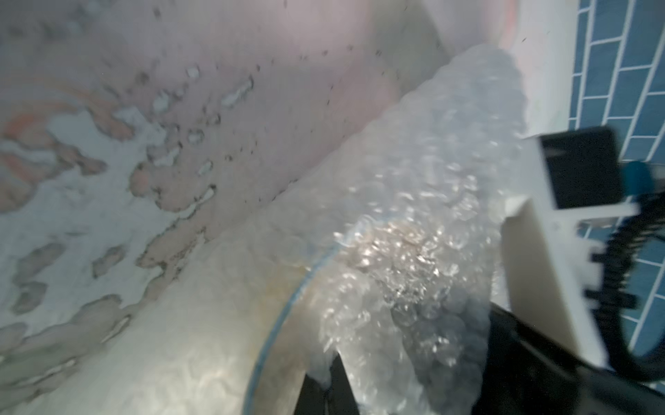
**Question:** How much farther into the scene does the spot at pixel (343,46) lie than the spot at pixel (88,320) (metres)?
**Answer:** Around 0.036 m.

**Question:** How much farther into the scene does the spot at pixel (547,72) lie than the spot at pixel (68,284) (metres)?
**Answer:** Around 0.273 m.

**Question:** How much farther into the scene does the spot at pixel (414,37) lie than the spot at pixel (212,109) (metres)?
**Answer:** Around 0.057 m.

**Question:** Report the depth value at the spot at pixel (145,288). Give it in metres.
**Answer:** Around 0.096 m.

